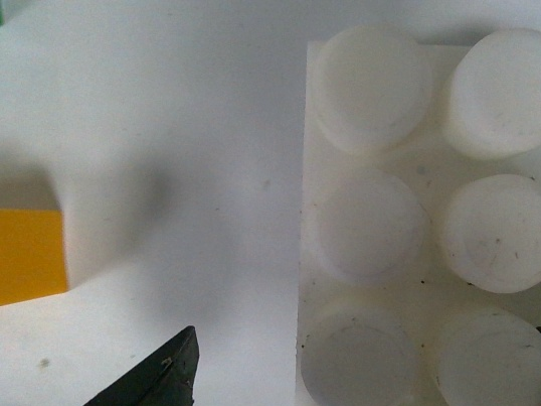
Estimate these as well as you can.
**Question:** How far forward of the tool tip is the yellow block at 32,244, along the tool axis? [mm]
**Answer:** 39 mm

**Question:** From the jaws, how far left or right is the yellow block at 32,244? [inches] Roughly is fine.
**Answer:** 4 in left

